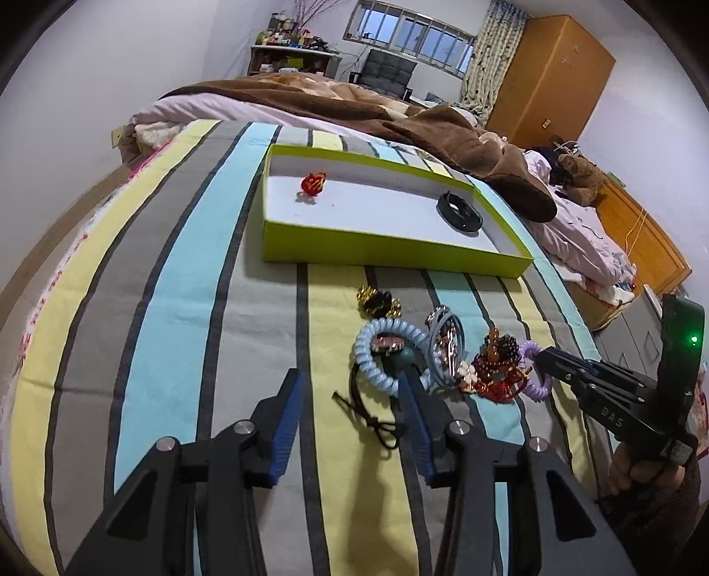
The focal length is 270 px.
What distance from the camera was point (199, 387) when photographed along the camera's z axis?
0.393 feet

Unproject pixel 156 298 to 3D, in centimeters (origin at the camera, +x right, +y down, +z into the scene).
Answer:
(-12.1, -0.4, 13.9)

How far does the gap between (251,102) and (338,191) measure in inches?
20.81

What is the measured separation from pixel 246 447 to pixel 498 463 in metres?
0.075

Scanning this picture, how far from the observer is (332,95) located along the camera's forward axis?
0.736m

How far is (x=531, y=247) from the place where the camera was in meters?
0.346

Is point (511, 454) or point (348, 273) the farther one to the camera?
point (348, 273)

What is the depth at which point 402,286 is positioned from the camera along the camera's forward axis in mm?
207

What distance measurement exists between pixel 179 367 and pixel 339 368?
8.9cm

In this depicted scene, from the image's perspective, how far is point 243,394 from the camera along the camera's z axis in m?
0.126

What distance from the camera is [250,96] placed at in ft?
1.676

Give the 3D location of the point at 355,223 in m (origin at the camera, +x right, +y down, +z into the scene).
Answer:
(0.005, -0.074, 0.238)

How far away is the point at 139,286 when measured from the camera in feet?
0.455

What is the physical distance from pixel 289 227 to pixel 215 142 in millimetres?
251

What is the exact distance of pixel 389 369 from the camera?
15.8 centimetres

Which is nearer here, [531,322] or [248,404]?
[248,404]
